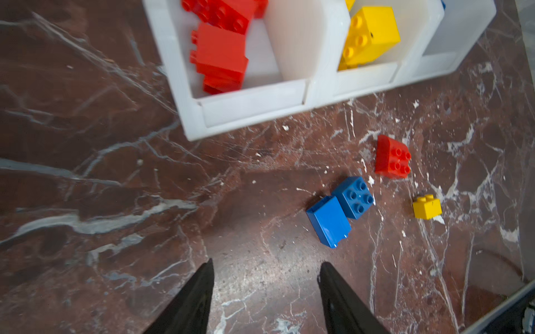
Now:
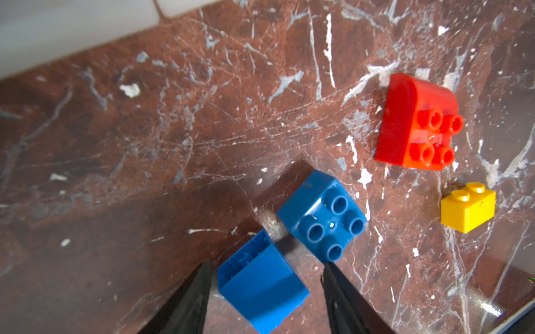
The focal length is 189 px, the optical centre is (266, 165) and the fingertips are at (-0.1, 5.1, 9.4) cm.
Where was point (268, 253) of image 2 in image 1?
[332, 201]
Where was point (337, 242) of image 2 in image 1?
[362, 204]
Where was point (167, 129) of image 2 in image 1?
[294, 143]
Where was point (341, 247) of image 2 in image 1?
[364, 207]
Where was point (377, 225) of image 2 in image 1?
[379, 209]
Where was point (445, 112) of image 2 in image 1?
[402, 150]
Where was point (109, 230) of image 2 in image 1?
[269, 180]
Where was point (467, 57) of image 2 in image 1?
[411, 132]
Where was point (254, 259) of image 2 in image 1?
[327, 201]
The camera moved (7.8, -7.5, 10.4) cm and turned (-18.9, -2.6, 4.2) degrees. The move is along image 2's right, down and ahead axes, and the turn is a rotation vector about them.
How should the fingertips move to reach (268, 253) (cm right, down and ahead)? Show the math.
Match in image 1: (332, 201)
Lens distortion: small
Without the rotation = (332, 201) rotated by (18.9, 2.6, -4.2) degrees = (342, 133)
Disparity in y = 133 − 253 = -120 px
Pixels from centre = 133 − 165 = -32 px
Depth = (focal length × move down − pixels from centre × move ahead) ÷ disparity = (189 × (-7.5) − (-32) × 10.4) ÷ (-120) = (-1417.5 − (-332.8)) ÷ (-120) = -1084.7 ÷ (-120) = 9.0 cm
Right of the camera ≈ 0.1 cm
Down from the camera ≈ 4.0 cm
Offset = (right, down, depth) − fingertips = (0.1, 4.0, 9.0) − (-0.1, 5.1, 9.4) = (0.2, -1.1, -0.4) cm
Between the fingers? maybe
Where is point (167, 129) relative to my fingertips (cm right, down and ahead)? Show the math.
Match in image 1: (294, 143)
Lens distortion: small
Without the rotation = (294, 143) rotated by (18.9, 2.6, -4.2) degrees = (302, 72)
Disparity in x = 302 − 167 = 135 px
Pixels from centre = 302 − 266 = 36 px
Depth = (focal length × move right − pixels from centre × move ahead) ÷ disparity = (189 × 7.8 − 36 × 10.4) ÷ 135 = (1474.2 − 374.4) ÷ 135 = 1099.8 ÷ 135 = 8.1 cm
Right of the camera = (x − centre x) × depth ÷ focal length = (167 − 266) × 8.1 ÷ 189 = -4.2 cm
Down from the camera = (y − centre y) × depth ÷ focal length = (129 − 165) × 8.1 ÷ 189 = -1.5 cm
Offset = (right, down, depth) − fingertips = (-4.2, -1.5, 8.1) − (-0.1, 5.1, 9.4) = (-4.1, -6.6, -1.3) cm
Between the fingers? no
